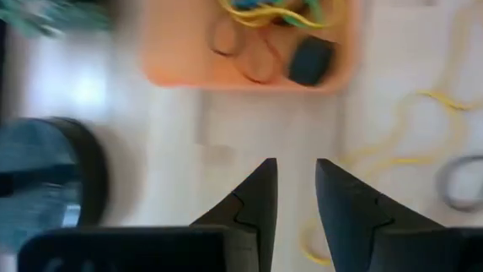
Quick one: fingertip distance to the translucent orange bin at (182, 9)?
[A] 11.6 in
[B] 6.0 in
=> B
